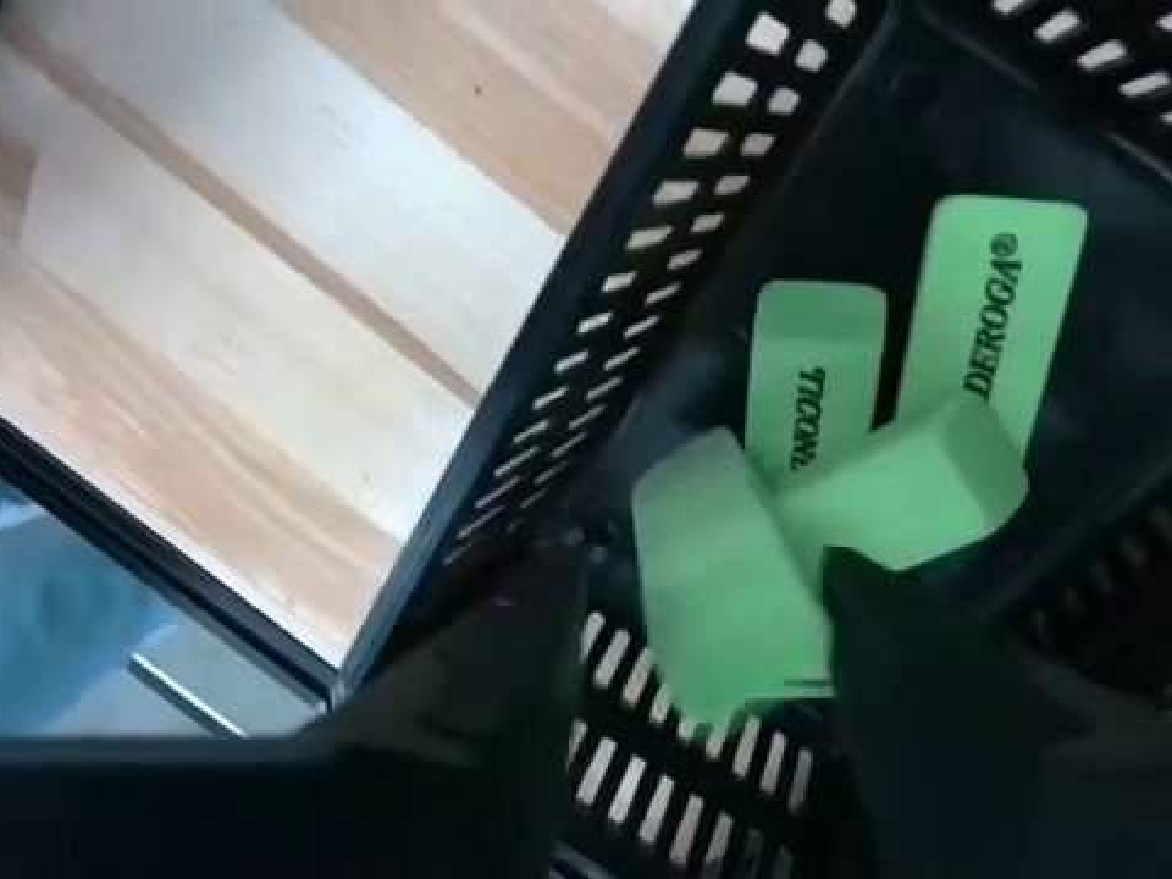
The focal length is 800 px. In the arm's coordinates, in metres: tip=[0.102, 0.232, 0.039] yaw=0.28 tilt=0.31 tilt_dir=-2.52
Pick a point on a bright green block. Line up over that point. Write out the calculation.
Bright green block: pixel (723, 575)
Spot straight below the gripper: (726, 516)
Offset right in the picture ~ 0.001 m
Offset up in the picture ~ -0.007 m
Picture right, in the arm's axes = (cos(yaw), sin(yaw)) = (cos(0.28), sin(0.28)) = (0.961, 0.276)
Picture up, in the arm's axes = (-sin(yaw), cos(yaw)) = (-0.276, 0.961)
Move = offset right * picture right + offset up * picture up = 0.001 * (0.961, 0.276) + (-0.007) * (-0.276, 0.961) = (0.003, -0.006) m
Goal = tip + move = (0.102, 0.232) + (0.003, -0.006) = (0.105, 0.226) m
Length of the move = sqrt(0.003**2 + (-0.006)**2) = 0.007 m
Lined up to begin with (within 0.02 m)? 0.007 < 0.02, so yes
